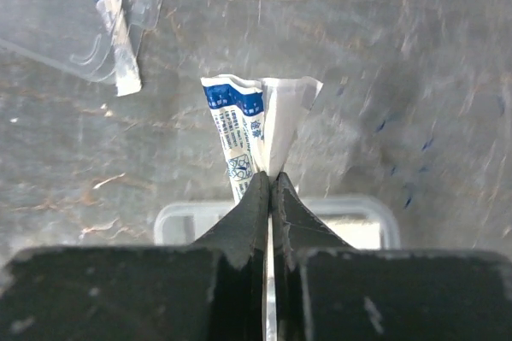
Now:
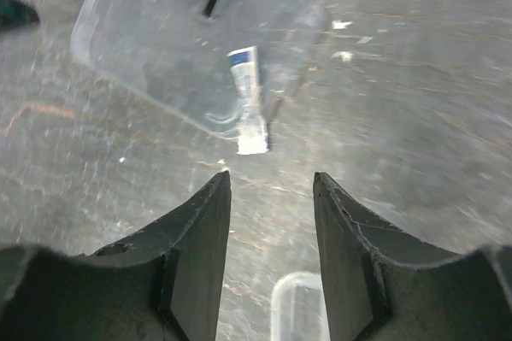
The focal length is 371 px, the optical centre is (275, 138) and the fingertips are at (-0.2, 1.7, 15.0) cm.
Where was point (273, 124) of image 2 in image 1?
[145, 60]
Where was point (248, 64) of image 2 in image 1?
out of view
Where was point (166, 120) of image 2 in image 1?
[47, 73]
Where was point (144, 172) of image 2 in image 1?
[35, 129]
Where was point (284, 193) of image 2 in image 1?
[163, 129]
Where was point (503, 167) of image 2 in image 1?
[358, 69]
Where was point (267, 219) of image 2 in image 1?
[151, 157]
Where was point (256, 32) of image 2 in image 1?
out of view
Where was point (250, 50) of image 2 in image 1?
out of view
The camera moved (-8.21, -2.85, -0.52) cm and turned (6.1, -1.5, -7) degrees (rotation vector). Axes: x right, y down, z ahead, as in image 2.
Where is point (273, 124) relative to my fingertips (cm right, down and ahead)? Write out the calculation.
Same point in image 1: (145, 60)
Lens distortion: small
With the camera's turn undone = (145, 60) rotated by (-6.1, 1.5, 7) degrees = (166, 87)
Parallax in x = 166 - 273 = -107 px
Pixels from centre = 166 - 275 = -109 px
Depth = (focal length * move right - pixels from centre * move ahead) / parallax = (371 * (-8.21) - (-109) * (-0.52)) / (-107) = (-3045.91 - 56.68) / (-107) = -3102.59 / (-107) = 29.0 cm
Right of the camera = (x - centre x) * depth / focal length = (273 - 275) * 29.0 / 371 = -0.2 cm
Down from the camera = (y - centre y) * depth / focal length = (124 - 138) * 29.0 / 371 = -1.1 cm
From the fingertips = (right, down, depth) - fingertips = (-0.2, -1.1, 29.0) - (-0.2, 1.7, 15.0) = (0.0, -2.8, 14.0) cm
Would closing now pinch that exact spot? no
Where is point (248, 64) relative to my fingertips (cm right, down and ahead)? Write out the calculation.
Same point in image 1: out of view, so can't triangulate
Estimated depth ~ 28.8 cm
Right of the camera = (x - centre x) * depth / focal length = (248 - 275) * 28.8 / 371 = -2.1 cm
Down from the camera = (y - centre y) * depth / focal length = (64 - 138) * 28.8 / 371 = -5.7 cm
From the fingertips = (right, down, depth) - fingertips = (-2.1, -5.7, 28.8) - (-0.2, 1.7, 15.0) = (-1.9, -7.4, 13.8) cm
Would closing now pinch that exact spot? no
